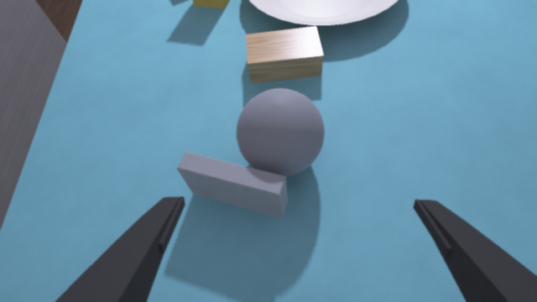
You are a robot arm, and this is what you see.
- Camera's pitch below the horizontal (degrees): 57
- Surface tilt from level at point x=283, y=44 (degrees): 0
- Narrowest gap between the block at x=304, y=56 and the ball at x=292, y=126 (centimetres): 5.6
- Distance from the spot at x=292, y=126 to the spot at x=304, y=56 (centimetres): 11.4
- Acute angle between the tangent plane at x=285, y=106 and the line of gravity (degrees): 81
